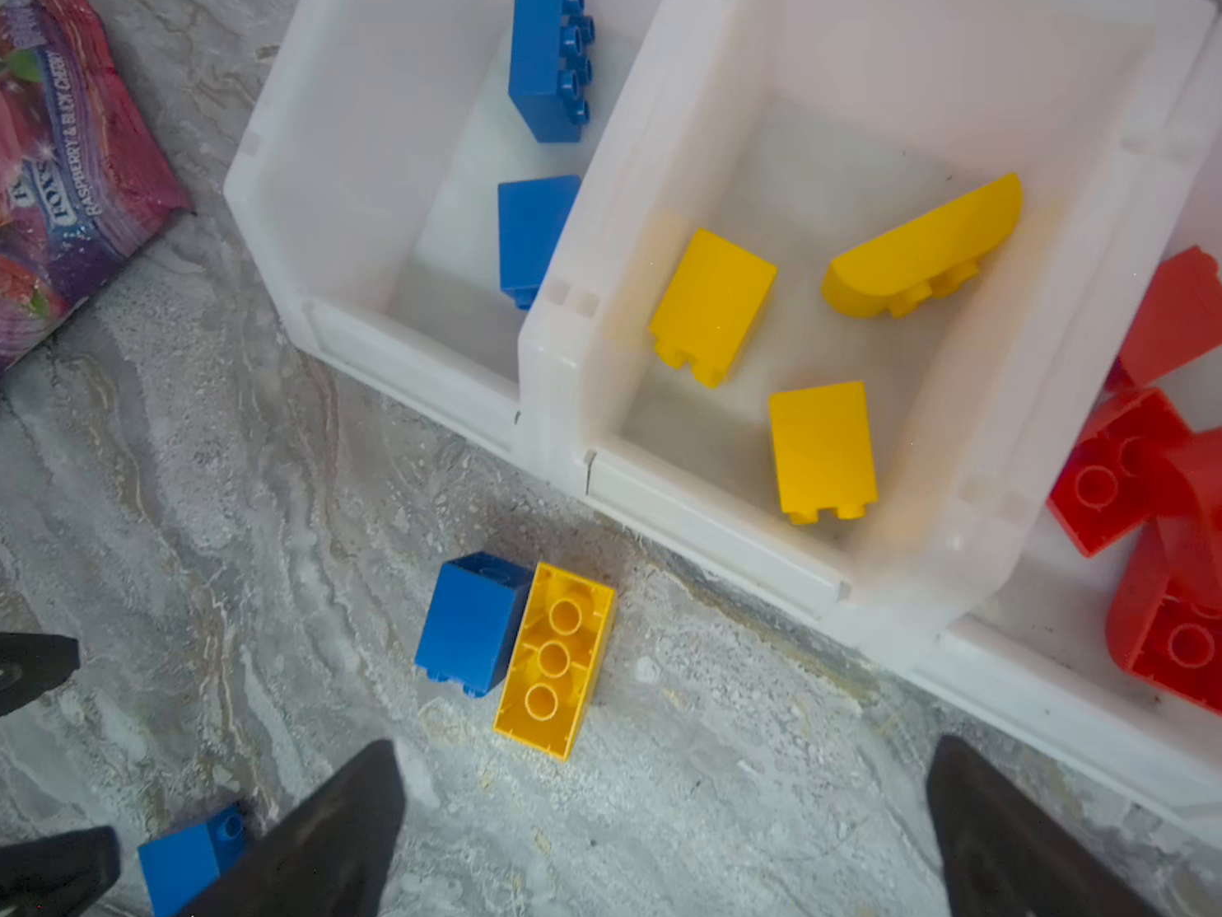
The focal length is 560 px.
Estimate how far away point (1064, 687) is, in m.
0.167
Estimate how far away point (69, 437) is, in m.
0.279
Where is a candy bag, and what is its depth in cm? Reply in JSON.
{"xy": [17, 176], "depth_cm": 24.6}
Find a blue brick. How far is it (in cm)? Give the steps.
Location: (469, 620)
Endpoints: (429, 610), (517, 635)
Size in pixels = √((517 − 429)² + (635 − 610)²) = 91 px
Physical size ≈ 3.5 cm
Distance = focal length × physical size / size in pixels = 560 × 3.5 / 91 = 21.5 cm
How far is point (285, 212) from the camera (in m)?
0.187
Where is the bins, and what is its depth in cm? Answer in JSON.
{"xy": [413, 373], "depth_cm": 20.6}
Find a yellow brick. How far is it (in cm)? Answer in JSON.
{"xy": [554, 659], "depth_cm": 21.5}
